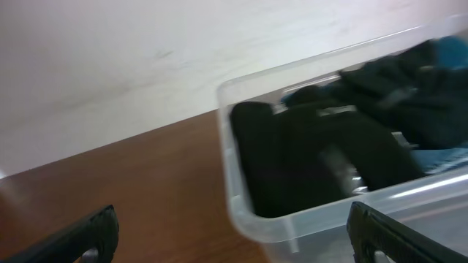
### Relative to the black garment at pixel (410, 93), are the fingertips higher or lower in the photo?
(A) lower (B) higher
A

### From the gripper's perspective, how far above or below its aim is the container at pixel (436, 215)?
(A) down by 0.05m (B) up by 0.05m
A

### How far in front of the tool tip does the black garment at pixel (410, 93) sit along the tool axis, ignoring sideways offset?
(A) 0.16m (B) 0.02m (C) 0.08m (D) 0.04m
A

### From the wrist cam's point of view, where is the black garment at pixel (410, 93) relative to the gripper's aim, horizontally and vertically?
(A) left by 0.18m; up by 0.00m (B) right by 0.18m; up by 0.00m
B

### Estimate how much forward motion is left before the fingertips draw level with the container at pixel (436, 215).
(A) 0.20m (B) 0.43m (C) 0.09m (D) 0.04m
D

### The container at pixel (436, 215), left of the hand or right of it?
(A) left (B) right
B

